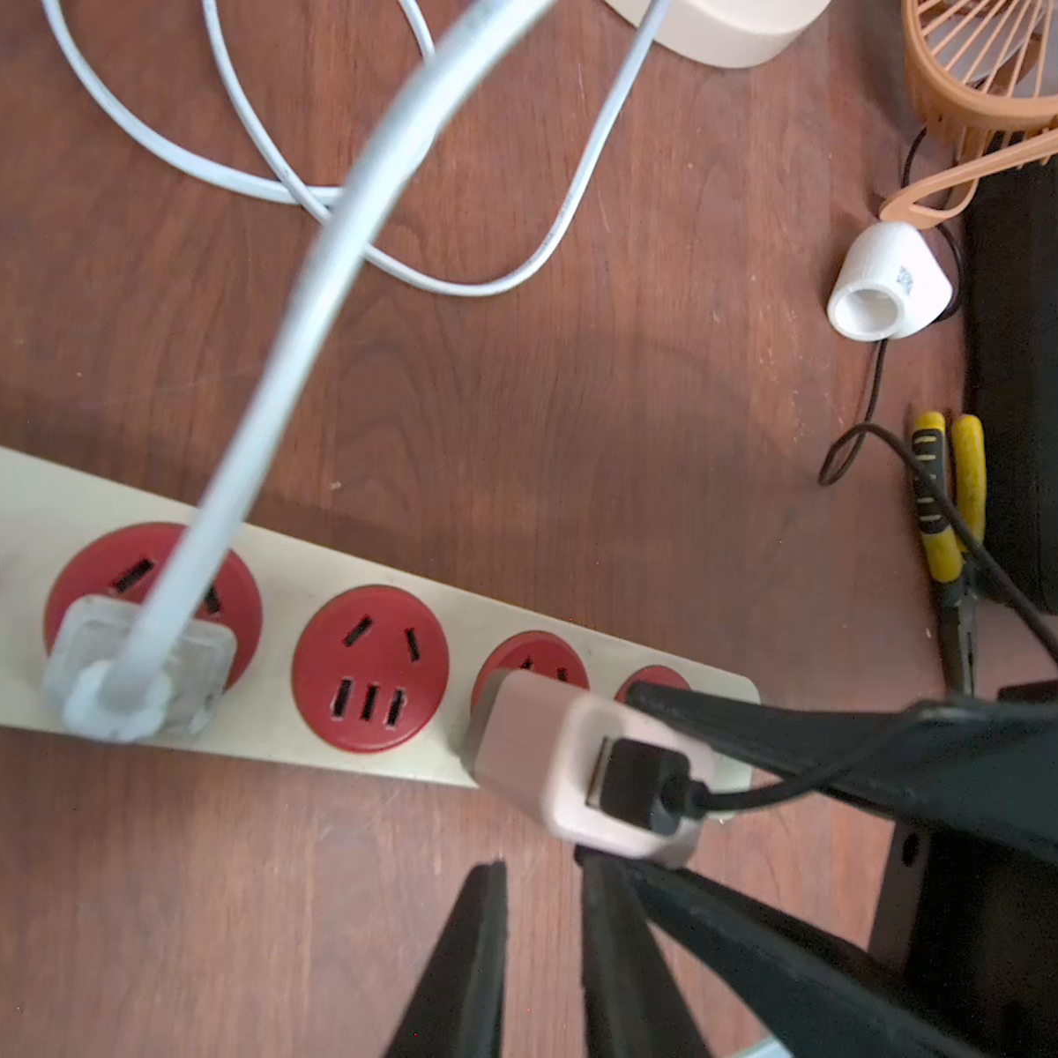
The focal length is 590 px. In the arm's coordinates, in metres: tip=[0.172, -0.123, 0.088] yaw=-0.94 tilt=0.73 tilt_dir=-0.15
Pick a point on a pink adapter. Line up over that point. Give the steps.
Pink adapter: at (541, 761)
Spot straight below the gripper: (433, 779)
Offset right in the picture ≈ 0.009 m
Offset up in the picture ≈ 0.012 m
Picture right, in the arm's axes = (cos(yaw), sin(yaw)) = (cos(-0.94), sin(-0.94)) = (0.590, -0.808)
Picture up, in the arm's axes = (-sin(yaw), cos(yaw)) = (0.808, 0.590)
Move = offset right × picture right + offset up × picture up = 0.009 × (0.590, -0.808) + 0.012 × (0.808, 0.590) = (0.015, 0.000) m
New position = tip + move = (0.172, -0.123) + (0.015, 0.000) = (0.187, -0.123) m
Distance to move = √(0.015² + 0.000²) = 0.015 m
Lined up before the move (within 0.02 m)? 0.015 < 0.02, so yes
